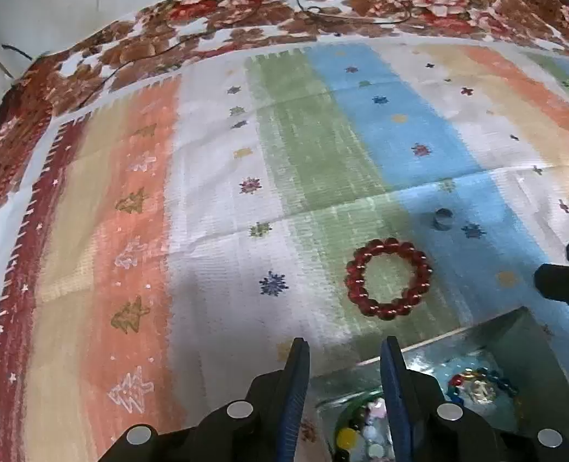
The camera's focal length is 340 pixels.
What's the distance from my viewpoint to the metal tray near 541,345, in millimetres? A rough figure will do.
145 mm

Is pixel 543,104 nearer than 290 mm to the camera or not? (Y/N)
N

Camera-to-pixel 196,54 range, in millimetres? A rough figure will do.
609 mm

